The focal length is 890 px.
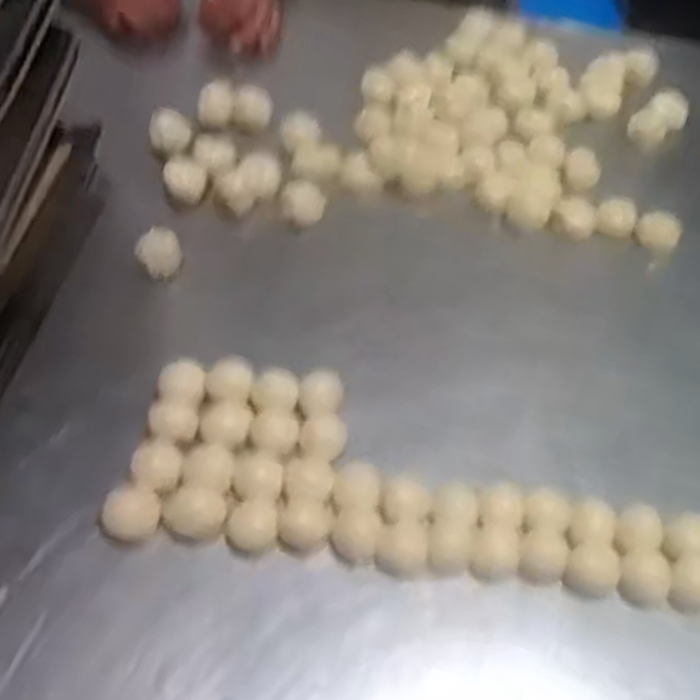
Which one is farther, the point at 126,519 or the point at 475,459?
the point at 475,459

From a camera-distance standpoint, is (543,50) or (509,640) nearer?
(509,640)

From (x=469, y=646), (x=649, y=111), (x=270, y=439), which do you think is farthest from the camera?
(x=649, y=111)

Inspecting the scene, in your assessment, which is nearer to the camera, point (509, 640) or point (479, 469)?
point (509, 640)

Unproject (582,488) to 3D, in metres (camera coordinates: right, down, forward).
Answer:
(0.214, 0.127, 0.792)

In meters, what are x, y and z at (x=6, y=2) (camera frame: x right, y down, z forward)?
(-0.256, -0.260, 0.717)

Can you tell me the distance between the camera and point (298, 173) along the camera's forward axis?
93.1 cm

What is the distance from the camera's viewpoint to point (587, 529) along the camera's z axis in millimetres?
697

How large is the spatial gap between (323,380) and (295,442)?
0.063 metres

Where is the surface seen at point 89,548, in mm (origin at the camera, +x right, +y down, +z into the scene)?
(-204, 159, 718)

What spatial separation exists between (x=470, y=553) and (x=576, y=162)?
457mm

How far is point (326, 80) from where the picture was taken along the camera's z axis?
1164 mm

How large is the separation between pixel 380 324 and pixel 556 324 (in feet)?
0.563

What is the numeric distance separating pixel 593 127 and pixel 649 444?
37.5 centimetres

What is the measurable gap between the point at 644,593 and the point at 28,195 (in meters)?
0.598

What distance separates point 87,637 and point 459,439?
13.88 inches

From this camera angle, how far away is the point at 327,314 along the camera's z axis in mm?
878

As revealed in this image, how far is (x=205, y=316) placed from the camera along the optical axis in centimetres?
87.0

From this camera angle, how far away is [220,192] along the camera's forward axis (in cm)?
91.1

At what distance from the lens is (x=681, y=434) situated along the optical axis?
0.815 metres

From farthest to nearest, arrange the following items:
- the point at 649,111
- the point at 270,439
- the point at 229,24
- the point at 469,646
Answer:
the point at 229,24 → the point at 649,111 → the point at 270,439 → the point at 469,646

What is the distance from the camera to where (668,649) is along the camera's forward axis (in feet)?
2.160

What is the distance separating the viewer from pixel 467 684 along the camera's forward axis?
0.645 meters
